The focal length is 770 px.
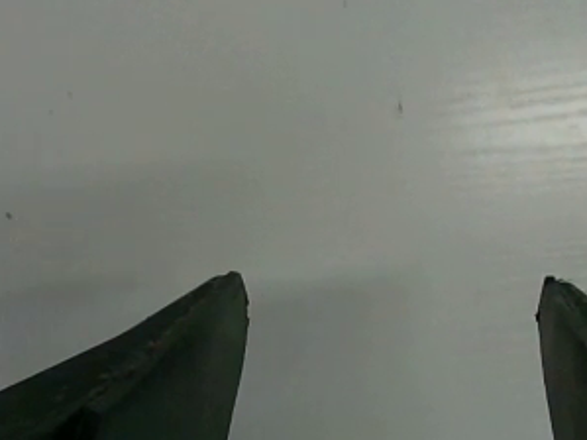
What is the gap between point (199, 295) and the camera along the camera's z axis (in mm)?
138

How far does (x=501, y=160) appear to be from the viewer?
0.775 ft

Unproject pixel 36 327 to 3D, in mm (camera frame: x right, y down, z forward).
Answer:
(-77, 32, 250)

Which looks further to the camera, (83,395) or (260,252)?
(260,252)

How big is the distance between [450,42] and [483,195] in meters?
0.049

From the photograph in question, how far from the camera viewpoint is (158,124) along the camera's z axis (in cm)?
24.4

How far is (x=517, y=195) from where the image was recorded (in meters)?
0.236

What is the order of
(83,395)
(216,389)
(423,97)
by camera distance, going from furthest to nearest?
(423,97) > (216,389) > (83,395)

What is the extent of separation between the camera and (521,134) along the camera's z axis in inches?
9.26

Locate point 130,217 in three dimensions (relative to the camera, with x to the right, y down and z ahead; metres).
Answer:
(-0.049, -0.001, 0.246)

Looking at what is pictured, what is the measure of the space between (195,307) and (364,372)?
12.4cm

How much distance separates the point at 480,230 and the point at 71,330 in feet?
0.424

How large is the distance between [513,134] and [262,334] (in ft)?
0.330

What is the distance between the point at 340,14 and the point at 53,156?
97mm

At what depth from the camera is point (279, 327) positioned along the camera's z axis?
24.4cm

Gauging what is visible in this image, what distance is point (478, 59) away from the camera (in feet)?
0.772

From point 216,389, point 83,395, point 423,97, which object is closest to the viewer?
point 83,395

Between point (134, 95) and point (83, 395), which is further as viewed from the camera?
point (134, 95)

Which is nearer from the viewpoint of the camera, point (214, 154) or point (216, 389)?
point (216, 389)

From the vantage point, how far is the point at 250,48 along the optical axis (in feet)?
0.791

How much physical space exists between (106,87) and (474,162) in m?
0.115

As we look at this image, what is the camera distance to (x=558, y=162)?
0.235 metres

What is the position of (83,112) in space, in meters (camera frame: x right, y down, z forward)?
(-0.062, -0.033, 0.246)
